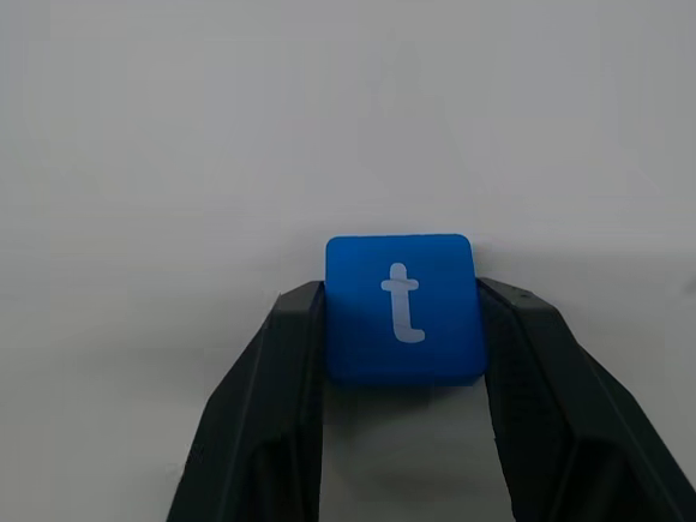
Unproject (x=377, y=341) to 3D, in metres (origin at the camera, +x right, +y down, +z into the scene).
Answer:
(0.006, 0.015, 0.092)

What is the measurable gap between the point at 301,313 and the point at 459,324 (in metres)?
0.032

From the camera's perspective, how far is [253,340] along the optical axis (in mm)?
73

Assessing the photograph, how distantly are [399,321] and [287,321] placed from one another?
2.6 cm

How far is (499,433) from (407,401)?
0.029 meters

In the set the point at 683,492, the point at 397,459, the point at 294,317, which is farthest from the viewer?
the point at 397,459

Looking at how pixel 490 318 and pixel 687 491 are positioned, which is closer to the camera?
pixel 687 491

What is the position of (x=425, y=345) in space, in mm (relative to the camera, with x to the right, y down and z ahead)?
(15, 16, 91)

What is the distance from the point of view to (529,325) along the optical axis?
7.3cm

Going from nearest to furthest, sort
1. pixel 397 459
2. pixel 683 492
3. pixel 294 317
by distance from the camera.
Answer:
pixel 683 492
pixel 294 317
pixel 397 459

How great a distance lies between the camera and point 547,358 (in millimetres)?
67

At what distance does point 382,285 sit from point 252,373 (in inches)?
1.45

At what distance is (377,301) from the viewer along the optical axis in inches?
3.73

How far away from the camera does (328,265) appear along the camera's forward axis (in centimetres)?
9.8

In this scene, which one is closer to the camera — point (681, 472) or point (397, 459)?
point (681, 472)

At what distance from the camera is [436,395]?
0.358 ft

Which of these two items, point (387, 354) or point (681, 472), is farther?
point (387, 354)

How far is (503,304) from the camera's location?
0.082 metres

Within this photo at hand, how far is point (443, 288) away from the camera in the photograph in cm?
9.5

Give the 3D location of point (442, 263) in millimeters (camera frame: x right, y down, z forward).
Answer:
(19, 0, 98)

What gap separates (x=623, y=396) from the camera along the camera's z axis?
0.065 meters
